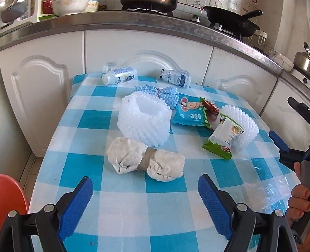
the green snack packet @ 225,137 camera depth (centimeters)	23.6
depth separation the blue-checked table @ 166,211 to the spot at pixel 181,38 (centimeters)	23.9
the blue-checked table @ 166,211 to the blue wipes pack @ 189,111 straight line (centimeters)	21.1
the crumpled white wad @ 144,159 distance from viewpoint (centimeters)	17.4
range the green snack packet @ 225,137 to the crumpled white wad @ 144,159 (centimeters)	15.0
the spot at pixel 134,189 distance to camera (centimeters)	16.9
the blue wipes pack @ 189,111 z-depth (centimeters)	30.8
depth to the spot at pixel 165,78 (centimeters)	43.8
